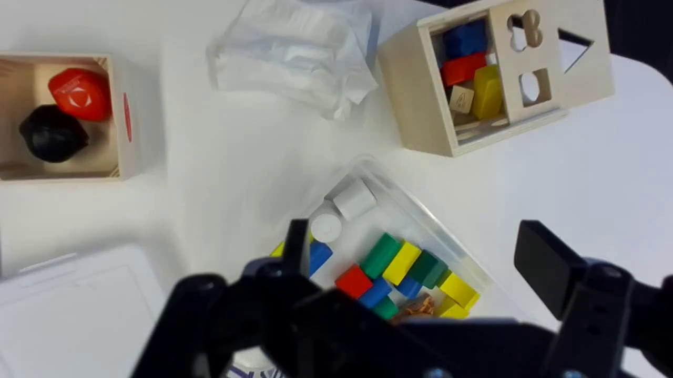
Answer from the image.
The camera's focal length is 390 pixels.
What does the small white cup at <356, 200> measure across?
A: 0.096 meters B: 0.046 meters
Answer: B
What distance separates the small white cup at <356, 200> from the green block at <384, 251>?
A: 0.088 meters B: 0.164 meters
Answer: A
